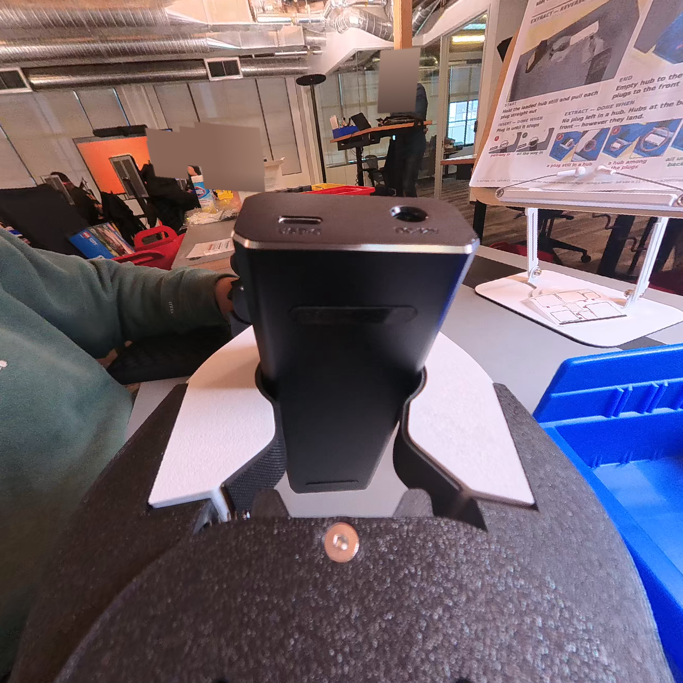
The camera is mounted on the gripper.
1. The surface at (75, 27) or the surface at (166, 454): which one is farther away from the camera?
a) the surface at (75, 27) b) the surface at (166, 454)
a)
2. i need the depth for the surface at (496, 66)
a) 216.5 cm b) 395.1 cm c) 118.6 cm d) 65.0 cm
b)
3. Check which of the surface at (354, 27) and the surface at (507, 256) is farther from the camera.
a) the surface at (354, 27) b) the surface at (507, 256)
a)
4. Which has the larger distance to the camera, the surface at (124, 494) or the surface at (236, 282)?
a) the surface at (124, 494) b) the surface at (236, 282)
b)
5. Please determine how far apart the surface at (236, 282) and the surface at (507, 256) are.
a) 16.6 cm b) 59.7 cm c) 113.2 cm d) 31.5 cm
b)
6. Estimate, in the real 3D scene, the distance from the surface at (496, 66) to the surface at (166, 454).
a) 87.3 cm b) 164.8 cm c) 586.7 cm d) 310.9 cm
c)
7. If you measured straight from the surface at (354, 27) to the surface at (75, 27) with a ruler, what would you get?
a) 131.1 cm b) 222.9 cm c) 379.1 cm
c)
